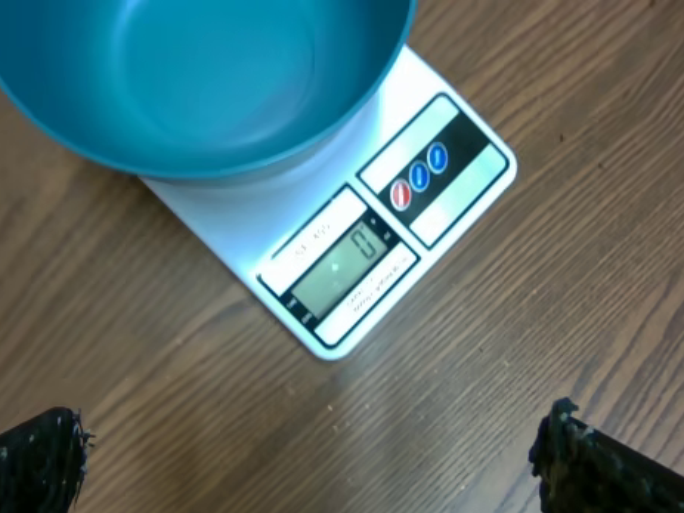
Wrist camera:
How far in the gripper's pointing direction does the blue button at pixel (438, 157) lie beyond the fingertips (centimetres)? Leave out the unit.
18.3
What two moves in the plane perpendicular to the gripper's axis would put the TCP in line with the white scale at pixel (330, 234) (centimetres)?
0.7 to the right / 2.1 down
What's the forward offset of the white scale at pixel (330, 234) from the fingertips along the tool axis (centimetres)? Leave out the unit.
15.7
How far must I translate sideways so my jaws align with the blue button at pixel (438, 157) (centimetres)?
6.4 to the right
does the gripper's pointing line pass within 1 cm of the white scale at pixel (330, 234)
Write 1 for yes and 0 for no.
0
